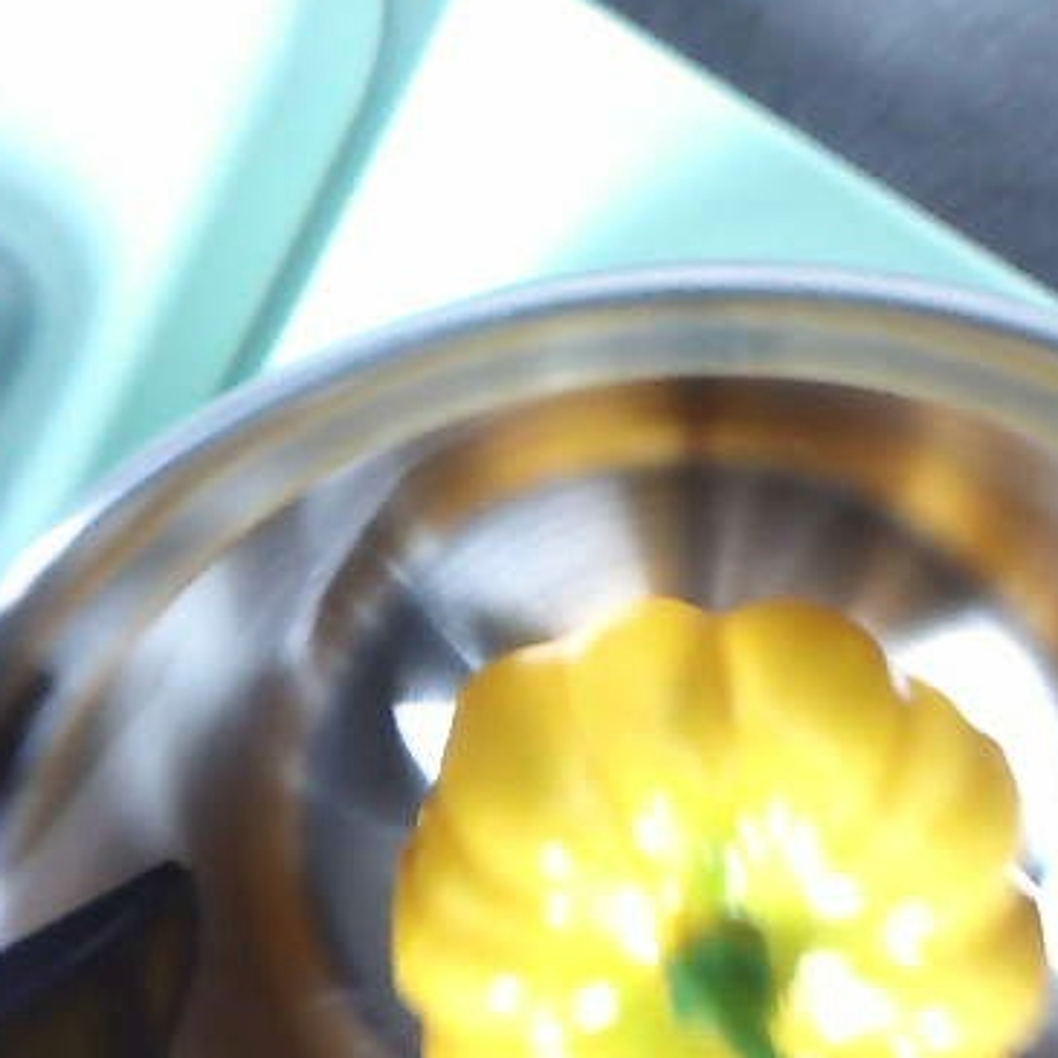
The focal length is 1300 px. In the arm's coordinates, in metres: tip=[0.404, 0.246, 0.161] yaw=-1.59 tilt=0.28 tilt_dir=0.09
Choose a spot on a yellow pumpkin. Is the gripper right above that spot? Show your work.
Yellow pumpkin: at (711, 914)
Going straight down, the gripper lands at: (691, 853)
Offset right in the image: about 0.002 m
Offset up in the image: about -0.006 m
Image right, in the arm's axes = (cos(yaw), sin(yaw)) = (cos(-1.59), sin(-1.59)) = (-0.019, -1.000)
Image up, in the arm's axes = (-sin(yaw), cos(yaw)) = (1.000, -0.019)
Move = offset right * image right + offset up * image up = 0.002 * (-0.019, -1.000) + (-0.006) * (1.000, -0.019) = (-0.006, -0.002) m
New position = tip + move = (0.404, 0.246) + (-0.006, -0.002) = (0.398, 0.244) m
Distance to move = sqrt((-0.006)^2 + (-0.002)^2) = 0.006 m
Lined up (within 0.02 m)? 0.006 < 0.02, so yes
